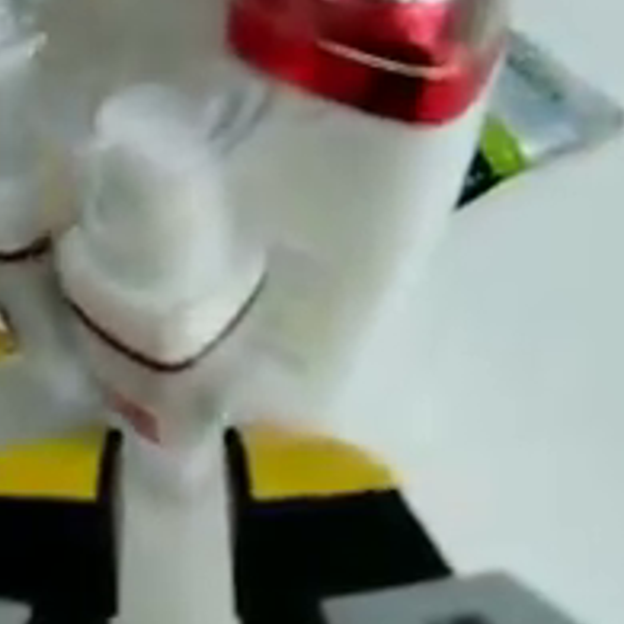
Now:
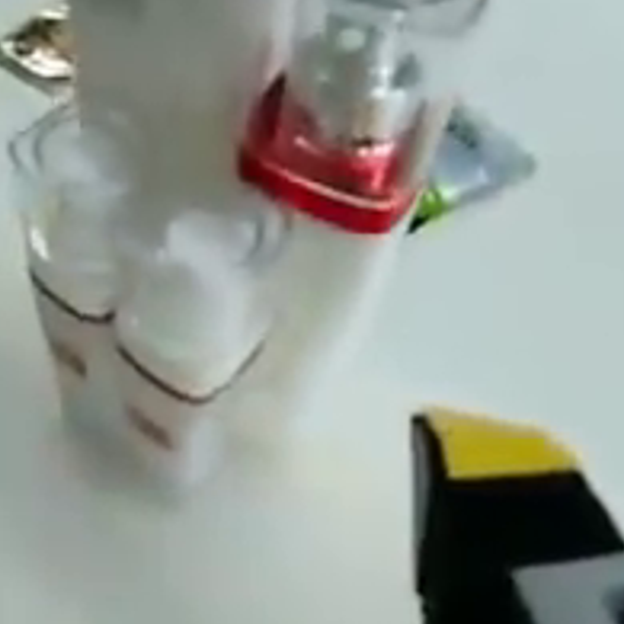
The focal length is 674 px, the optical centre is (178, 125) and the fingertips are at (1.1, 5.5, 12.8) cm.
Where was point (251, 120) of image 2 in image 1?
out of view
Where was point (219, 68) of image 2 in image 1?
out of view
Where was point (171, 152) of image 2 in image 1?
[146, 38]
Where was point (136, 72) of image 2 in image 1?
out of view
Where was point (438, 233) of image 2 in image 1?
[516, 192]
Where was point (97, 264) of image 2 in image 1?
[11, 171]
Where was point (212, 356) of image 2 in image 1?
[184, 305]
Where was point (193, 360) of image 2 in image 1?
[158, 310]
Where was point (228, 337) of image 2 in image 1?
[205, 278]
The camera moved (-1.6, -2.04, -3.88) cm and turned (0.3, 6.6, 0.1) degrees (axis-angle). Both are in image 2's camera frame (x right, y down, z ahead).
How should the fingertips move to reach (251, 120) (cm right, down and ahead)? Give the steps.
Match in image 1: out of view, so can't triangulate
Depth by eye: about 13.4 cm
Right of the camera = (x - centre x) * depth / focal length = (251 - 178) * 13.4 / 674 = 1.5 cm
Down from the camera = (y - centre y) * depth / focal length = (120 - 125) * 13.4 / 674 = -0.1 cm
Offset = (right, down, depth) - fingertips = (1.5, -0.1, 13.4) - (1.1, 5.5, 12.8) = (0.4, -5.6, 0.6) cm
Between the fingers? no
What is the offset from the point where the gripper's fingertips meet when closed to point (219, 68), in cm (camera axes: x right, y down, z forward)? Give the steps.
Match in image 1: out of view, so can't triangulate
Depth by eye: about 13.7 cm
Right of the camera = (x - centre x) * depth / focal length = (219 - 178) * 13.7 / 674 = 0.8 cm
Down from the camera = (y - centre y) * depth / focal length = (68 - 125) * 13.7 / 674 = -1.2 cm
Offset = (right, down, depth) - fingertips = (0.8, -1.2, 13.7) - (1.1, 5.5, 12.8) = (-0.3, -6.7, 0.9) cm
Between the fingers? no
